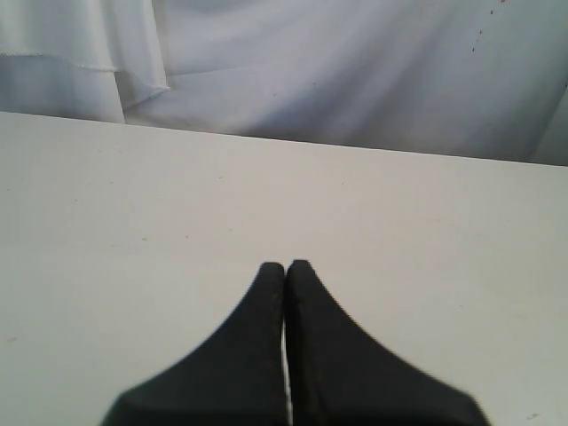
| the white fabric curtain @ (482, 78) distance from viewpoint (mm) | 812 |
